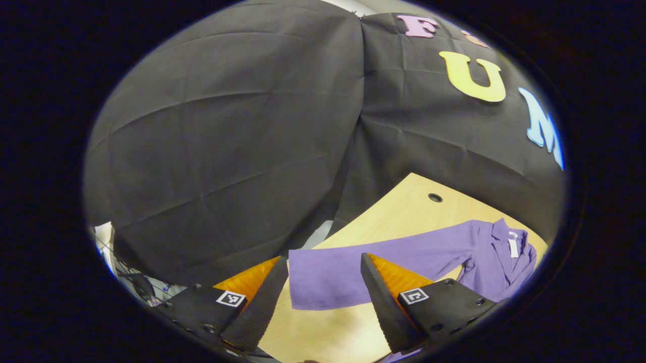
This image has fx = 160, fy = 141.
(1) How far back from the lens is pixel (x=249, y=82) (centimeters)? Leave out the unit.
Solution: 46.1
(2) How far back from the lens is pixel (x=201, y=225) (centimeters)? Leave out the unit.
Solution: 52.8
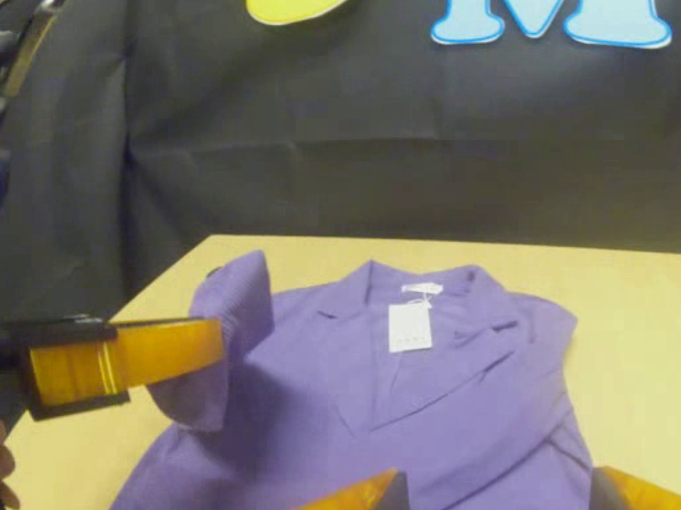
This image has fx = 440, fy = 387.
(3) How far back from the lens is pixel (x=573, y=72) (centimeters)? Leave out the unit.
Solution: 48.5
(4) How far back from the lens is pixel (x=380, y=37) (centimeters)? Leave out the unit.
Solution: 60.8
